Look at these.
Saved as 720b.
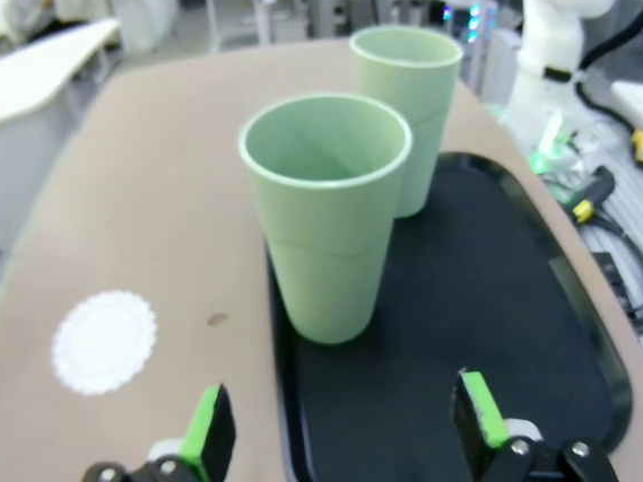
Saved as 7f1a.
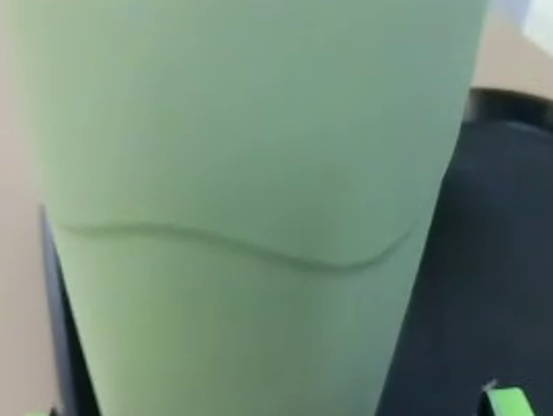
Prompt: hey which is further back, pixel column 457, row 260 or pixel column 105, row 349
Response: Pixel column 457, row 260.

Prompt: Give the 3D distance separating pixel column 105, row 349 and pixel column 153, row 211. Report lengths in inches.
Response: 1.8 inches.

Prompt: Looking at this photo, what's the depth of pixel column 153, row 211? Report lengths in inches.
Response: 4.1 inches.

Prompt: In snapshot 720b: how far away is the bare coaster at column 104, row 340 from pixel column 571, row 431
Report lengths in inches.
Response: 14.5 inches.

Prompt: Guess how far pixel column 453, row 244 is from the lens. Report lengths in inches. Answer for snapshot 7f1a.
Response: 11.4 inches.

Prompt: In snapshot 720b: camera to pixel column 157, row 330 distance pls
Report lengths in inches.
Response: 12.2 inches.

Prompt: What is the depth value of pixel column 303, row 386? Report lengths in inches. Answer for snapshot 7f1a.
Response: 5.3 inches.

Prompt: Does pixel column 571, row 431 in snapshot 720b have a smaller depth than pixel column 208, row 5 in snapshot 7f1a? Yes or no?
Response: No.

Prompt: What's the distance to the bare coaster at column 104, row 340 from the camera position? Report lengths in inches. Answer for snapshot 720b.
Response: 11.9 inches.

